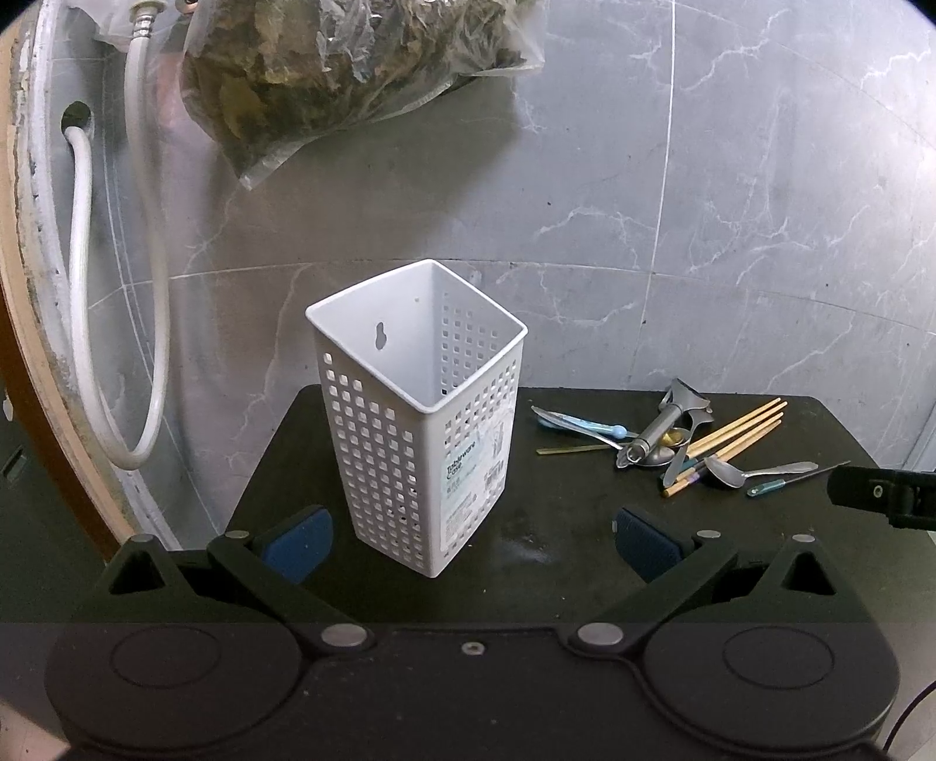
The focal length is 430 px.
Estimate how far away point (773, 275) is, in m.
0.404
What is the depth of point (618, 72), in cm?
29.4
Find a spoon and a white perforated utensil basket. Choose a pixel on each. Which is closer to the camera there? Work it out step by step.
Spoon: pixel (719, 469), depth: about 37.2 cm
White perforated utensil basket: pixel (417, 352), depth: about 30.2 cm
Compare the depths: 30.2 < 37.2
Answer: white perforated utensil basket
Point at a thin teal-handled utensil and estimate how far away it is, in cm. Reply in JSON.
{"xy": [765, 487], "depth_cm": 37.0}
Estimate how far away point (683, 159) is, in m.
0.341
